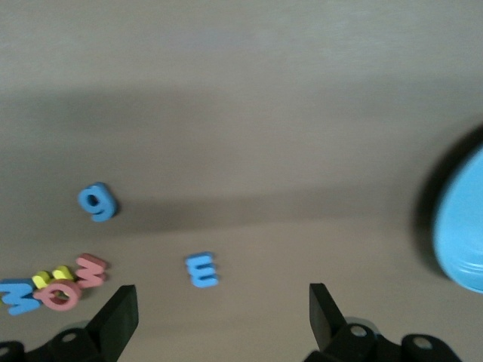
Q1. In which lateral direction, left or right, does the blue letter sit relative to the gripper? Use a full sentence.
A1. In the photo, the blue letter is found to the left of the gripper.

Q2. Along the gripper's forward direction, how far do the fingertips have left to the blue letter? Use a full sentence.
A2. The forward distance from the fingertips along the tool axis to the blue letter is 4.8 in.

